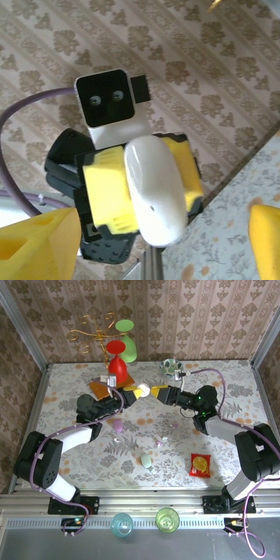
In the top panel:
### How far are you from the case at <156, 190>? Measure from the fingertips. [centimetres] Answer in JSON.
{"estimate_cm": 1.2}

